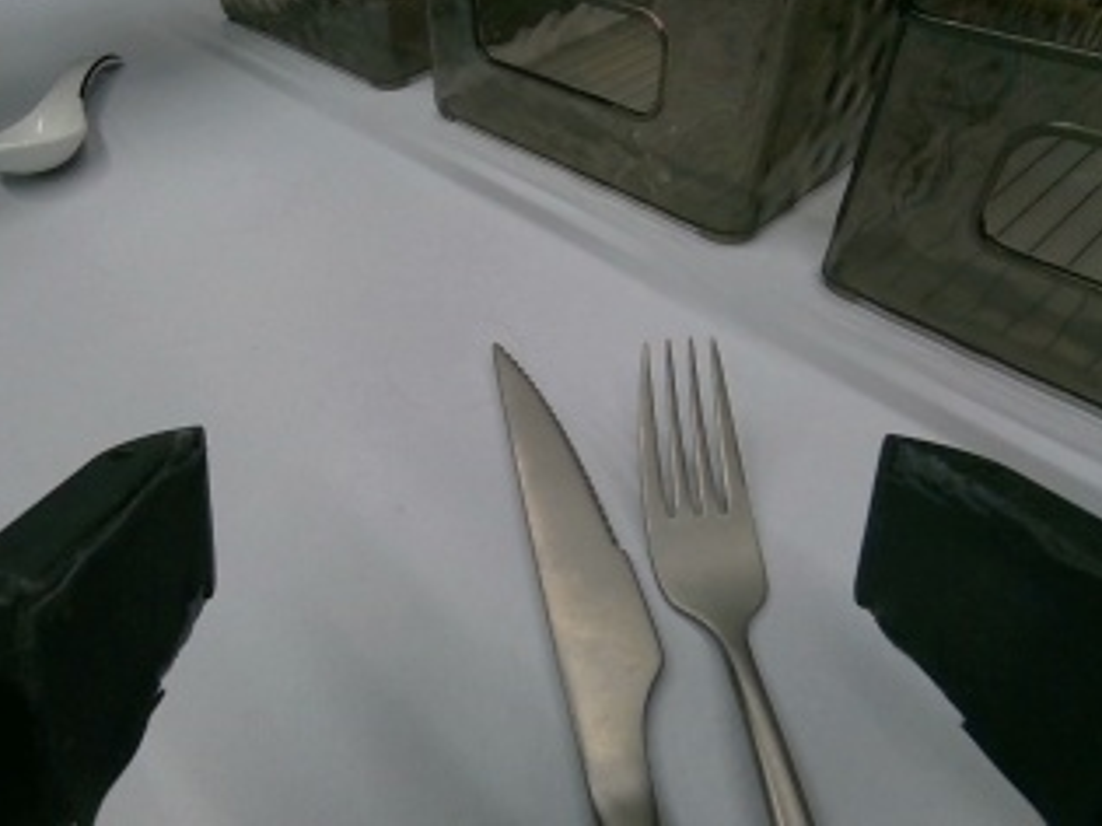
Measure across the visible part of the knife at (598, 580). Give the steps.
Physical size ≈ 1.9 cm
Edges: (542, 593), (631, 573)
Size in the image = √((631 - 542)² + (593 - 573)²) = 91 px
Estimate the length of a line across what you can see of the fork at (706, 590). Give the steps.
Physical size ≈ 2.1 cm
Edges: (669, 598), (765, 578)
Size in the image = √((765 - 669)² + (598 - 578)²) = 98 px
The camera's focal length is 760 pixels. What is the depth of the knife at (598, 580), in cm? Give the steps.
Distance from the camera = focal length · physical size / size in the image = 760 · 1.9 / 91 = 15.9 cm
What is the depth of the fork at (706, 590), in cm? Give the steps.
Distance from the camera = focal length · physical size / size in the image = 760 · 2.1 / 98 = 16.3 cm
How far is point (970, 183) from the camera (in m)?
0.177
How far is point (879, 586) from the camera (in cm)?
8.5
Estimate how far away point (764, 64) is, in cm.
20.0
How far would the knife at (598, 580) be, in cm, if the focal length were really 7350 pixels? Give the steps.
Distance from the camera = focal length · physical size / size in the image = 7350 · 1.9 / 91 = 153.5 cm
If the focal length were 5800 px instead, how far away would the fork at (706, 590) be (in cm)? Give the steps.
Distance from the camera = focal length · physical size / size in the image = 5800 · 2.1 / 98 = 124.3 cm
